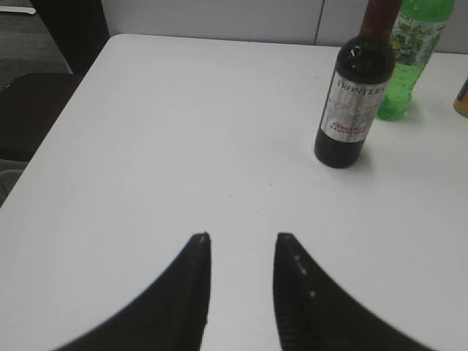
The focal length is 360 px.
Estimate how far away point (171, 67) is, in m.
0.622
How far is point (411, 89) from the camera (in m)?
0.496
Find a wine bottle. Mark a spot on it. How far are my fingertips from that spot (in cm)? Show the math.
Where the fingertips would meet: pixel (242, 261), depth ~ 12.0 cm
Wine bottle: pixel (364, 65), depth ~ 35.3 cm
Ahead = object depth - fingertip depth = 35.3 - 12.0 = 23.3 cm
Right of the fingertips ~ 12.3 cm
Down from the fingertips ~ -12.9 cm
Total distance = sqrt(ahead**2 + right**2 + down**2) = sqrt(23.3**2 + 12.3**2 + (-12.9)**2) = 29.3 cm
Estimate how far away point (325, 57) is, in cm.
65.6
